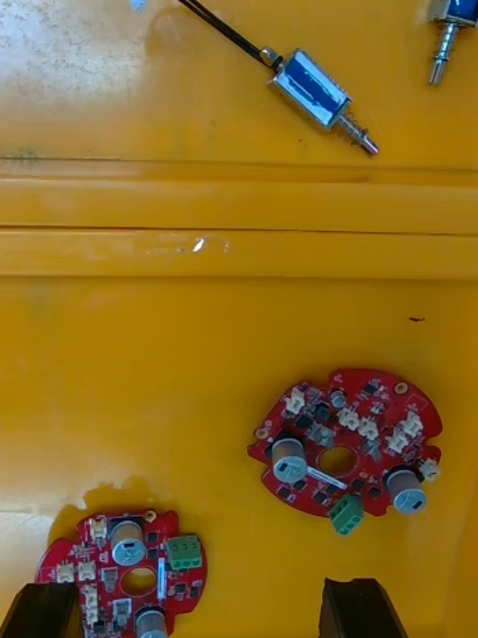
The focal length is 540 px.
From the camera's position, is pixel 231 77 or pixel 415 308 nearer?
pixel 231 77

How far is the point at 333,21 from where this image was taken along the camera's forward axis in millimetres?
221

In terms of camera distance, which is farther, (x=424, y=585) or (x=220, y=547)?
(x=424, y=585)

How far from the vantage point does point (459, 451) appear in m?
0.288

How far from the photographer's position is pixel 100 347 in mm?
247

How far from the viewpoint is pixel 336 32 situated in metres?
0.222

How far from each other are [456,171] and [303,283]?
3.21 inches

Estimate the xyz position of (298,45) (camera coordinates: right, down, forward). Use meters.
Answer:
(0.024, -0.109, 0.221)

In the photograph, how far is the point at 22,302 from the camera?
237 mm

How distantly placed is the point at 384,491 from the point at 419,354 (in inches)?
2.89

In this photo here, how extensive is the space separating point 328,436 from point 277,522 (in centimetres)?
6.2

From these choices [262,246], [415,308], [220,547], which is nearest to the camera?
[262,246]

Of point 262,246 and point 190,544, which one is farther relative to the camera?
point 190,544

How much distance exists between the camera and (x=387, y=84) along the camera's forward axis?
230mm

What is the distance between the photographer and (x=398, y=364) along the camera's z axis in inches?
10.53

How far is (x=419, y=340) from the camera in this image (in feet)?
0.870

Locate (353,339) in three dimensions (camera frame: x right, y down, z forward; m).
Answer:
(0.054, 0.010, 0.260)

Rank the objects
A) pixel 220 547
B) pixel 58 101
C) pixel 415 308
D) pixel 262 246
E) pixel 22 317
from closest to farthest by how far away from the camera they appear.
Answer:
pixel 262 246, pixel 58 101, pixel 22 317, pixel 415 308, pixel 220 547

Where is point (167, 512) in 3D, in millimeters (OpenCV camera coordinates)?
(-38, 102, 274)

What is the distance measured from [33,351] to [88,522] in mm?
90

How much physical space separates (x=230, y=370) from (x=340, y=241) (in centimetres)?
10.0

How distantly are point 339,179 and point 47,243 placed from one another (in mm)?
110

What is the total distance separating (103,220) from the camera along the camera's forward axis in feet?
0.556
